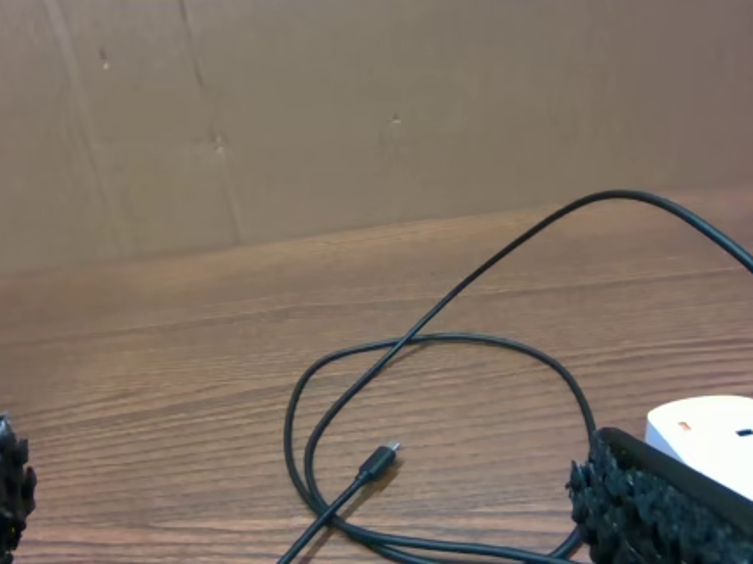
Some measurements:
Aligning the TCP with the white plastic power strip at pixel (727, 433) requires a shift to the right.
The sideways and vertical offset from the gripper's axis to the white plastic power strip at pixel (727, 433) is 20.2 cm to the right and 12.6 cm down.
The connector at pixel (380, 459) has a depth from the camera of 31.8 cm.
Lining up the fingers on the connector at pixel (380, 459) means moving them 3.7 cm to the right and 17.0 cm down.
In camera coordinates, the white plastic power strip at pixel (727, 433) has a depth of 27.4 cm.
